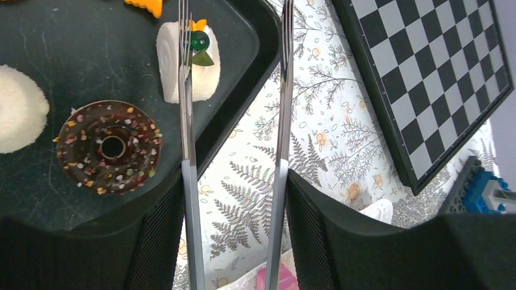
fingertips → the doughnut located at (6, 105) (cm): 14.5
